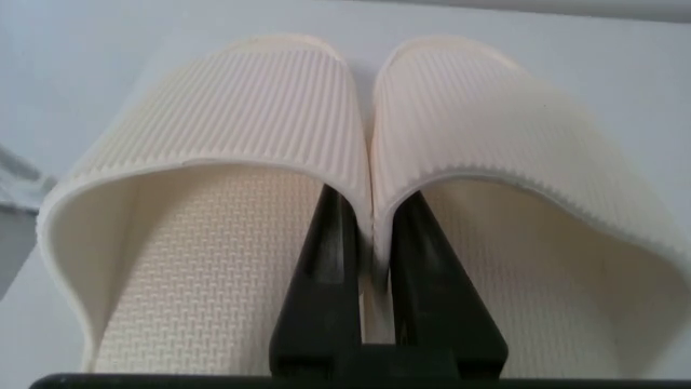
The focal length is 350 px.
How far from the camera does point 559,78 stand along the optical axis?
0.739 ft

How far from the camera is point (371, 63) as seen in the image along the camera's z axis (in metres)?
0.240

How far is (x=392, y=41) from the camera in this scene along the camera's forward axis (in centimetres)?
25.0

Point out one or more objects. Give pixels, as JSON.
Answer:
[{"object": "slippers", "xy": [216, 130]}]

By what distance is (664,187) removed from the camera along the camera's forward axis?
18.5cm
